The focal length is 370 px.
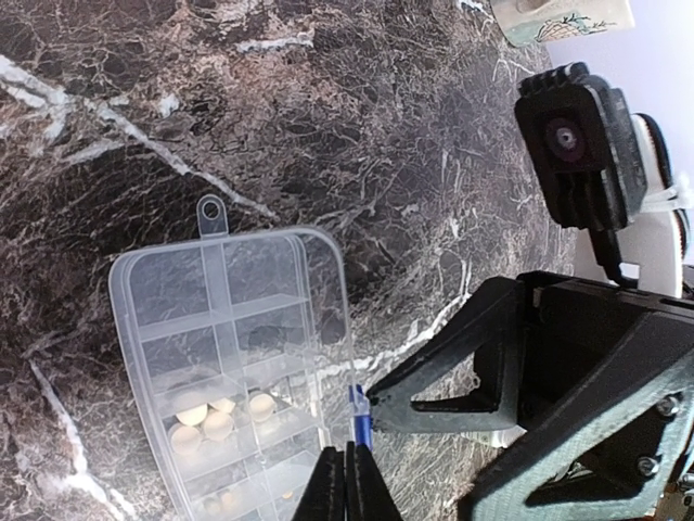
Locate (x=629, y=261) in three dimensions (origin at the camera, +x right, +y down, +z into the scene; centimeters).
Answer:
(11.2, 0.0, 11.2)

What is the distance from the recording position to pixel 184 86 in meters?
0.121

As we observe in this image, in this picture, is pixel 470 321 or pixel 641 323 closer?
pixel 641 323

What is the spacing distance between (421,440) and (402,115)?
0.199m

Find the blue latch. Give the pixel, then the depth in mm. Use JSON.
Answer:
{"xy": [360, 417], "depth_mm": 112}

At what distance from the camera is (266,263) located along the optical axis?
14.2 cm

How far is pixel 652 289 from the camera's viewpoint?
0.106 m

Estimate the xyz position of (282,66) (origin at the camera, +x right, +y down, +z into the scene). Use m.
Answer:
(-0.024, -0.086, 0.148)

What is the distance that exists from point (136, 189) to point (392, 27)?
7.00 inches

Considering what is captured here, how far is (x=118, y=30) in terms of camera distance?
10.1cm

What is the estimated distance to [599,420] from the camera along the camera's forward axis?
64mm

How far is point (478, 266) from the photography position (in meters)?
0.256

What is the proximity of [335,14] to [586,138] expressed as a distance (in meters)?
0.142

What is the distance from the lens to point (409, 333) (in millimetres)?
205

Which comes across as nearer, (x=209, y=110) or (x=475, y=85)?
(x=209, y=110)

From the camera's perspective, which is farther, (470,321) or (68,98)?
(470,321)

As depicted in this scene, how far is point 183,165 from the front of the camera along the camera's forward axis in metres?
0.123
